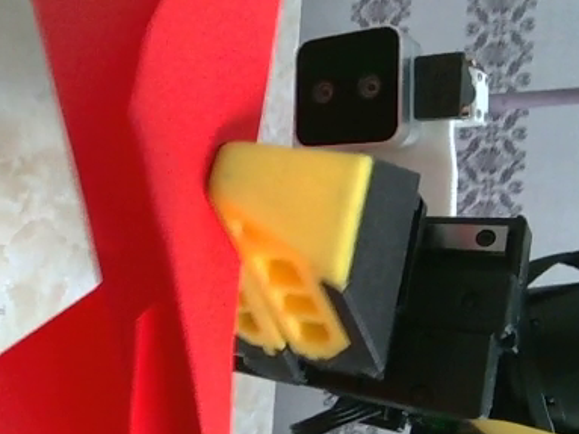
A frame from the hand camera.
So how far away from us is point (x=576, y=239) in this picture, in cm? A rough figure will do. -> 67 cm from the camera.
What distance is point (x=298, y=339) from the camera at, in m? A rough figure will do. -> The camera is 0.17 m from point (x=298, y=339).
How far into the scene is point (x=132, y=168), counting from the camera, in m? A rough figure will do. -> I'd say 0.12 m.
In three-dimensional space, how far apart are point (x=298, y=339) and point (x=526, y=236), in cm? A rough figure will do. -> Just about 8 cm.
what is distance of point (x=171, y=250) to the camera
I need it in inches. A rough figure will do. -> It's about 5 in away.
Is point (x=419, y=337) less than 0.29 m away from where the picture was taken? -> Yes.
